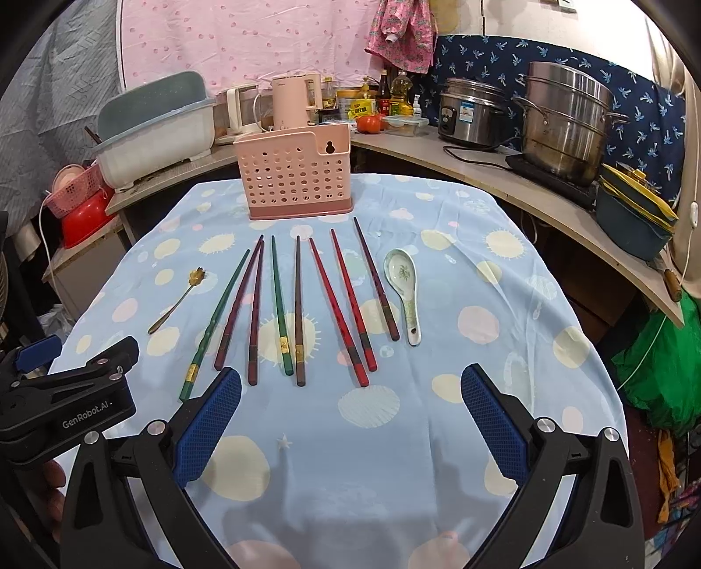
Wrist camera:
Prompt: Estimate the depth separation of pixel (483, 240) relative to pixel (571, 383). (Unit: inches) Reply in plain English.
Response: I'd say 7.0 in.

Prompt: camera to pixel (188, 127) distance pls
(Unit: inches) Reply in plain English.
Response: Close to 22.4 in.

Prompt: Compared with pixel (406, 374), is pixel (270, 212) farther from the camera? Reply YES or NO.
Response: YES.

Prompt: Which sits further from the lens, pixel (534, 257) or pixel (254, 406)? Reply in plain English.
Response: It would be pixel (534, 257).

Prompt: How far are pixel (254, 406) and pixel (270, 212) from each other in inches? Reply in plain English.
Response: It's about 13.6 in.

